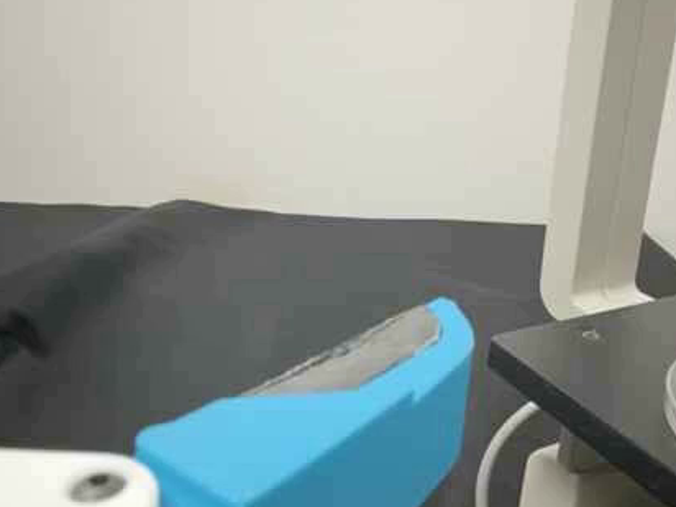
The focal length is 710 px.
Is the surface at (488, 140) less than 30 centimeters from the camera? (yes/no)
no

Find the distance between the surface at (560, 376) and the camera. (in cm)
Looks like 23.6 centimeters.

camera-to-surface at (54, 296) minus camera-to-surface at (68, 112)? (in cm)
Around -22.9 centimeters, I think.

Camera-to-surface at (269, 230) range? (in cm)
Somewhere near 67.0 centimeters.

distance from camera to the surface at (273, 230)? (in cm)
Approximately 66.9 centimeters.

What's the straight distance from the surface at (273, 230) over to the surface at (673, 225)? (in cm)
Roughly 42.5 centimeters in a straight line.

